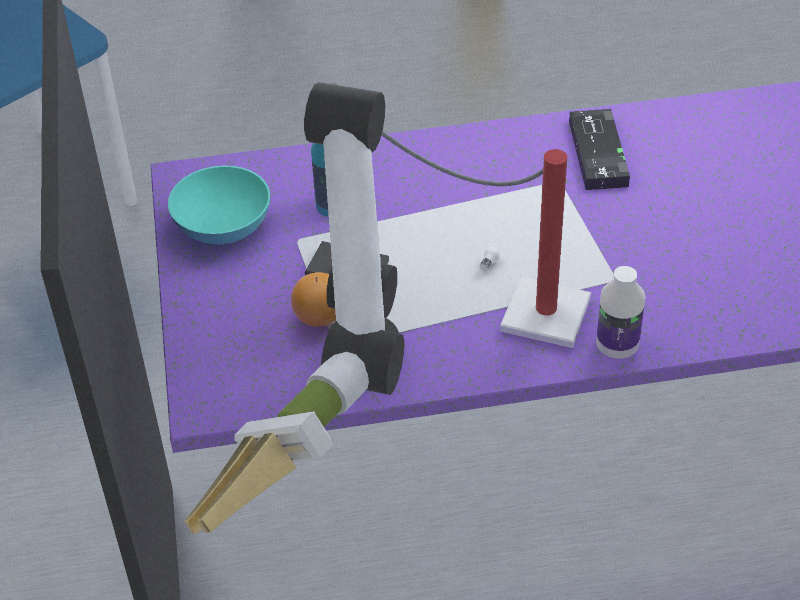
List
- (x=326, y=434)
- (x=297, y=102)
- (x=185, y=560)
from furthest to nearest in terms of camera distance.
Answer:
1. (x=297, y=102)
2. (x=185, y=560)
3. (x=326, y=434)

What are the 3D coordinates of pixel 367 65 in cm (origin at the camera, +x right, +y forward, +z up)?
(-8.4, 382.2, 60.8)

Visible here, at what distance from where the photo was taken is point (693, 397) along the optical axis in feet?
9.86

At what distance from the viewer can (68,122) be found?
76.68 inches

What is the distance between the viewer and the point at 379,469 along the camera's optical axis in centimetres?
289.8

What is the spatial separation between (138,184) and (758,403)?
1.53 metres

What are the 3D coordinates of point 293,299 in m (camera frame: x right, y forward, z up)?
(-0.145, 2.003, 0.001)

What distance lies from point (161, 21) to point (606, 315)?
2.38m

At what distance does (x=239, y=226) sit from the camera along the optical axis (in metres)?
2.18

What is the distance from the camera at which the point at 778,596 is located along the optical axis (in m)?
2.67

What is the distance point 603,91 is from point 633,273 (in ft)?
6.20

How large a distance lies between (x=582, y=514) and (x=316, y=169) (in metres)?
1.01

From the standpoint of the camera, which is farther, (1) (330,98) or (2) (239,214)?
(2) (239,214)

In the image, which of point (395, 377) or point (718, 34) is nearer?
point (395, 377)

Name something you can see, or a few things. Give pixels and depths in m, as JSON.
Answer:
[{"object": "box", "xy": [599, 149], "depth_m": 2.249}, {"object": "bottle", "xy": [620, 314], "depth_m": 1.919}]

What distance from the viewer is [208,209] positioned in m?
2.20

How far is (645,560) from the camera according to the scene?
8.963 feet

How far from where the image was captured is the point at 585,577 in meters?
2.71
